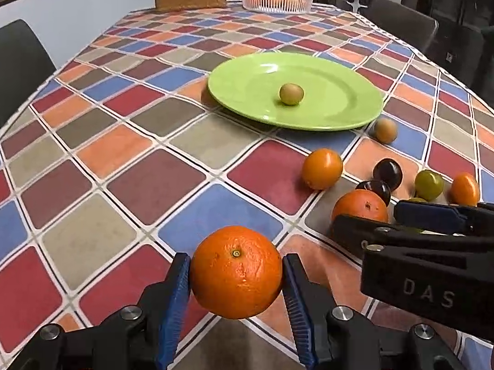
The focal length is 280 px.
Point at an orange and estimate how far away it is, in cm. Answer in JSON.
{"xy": [235, 275], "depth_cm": 9.5}
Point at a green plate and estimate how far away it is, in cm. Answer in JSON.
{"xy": [339, 100], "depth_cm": 31.5}
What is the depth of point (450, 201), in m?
0.206
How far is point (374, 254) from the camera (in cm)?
8.8
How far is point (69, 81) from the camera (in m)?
0.407
